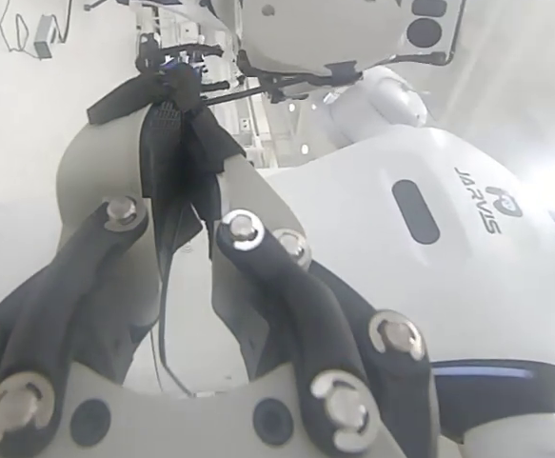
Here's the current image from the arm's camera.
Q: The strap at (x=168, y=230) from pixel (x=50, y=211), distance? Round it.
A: 40 centimeters
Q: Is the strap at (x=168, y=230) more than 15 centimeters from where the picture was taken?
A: No
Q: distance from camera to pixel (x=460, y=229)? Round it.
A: 43 centimeters
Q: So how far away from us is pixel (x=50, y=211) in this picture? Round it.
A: 44 centimeters
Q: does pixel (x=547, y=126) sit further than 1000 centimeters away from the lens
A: No
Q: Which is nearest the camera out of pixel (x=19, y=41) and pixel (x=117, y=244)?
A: Pixel (x=117, y=244)
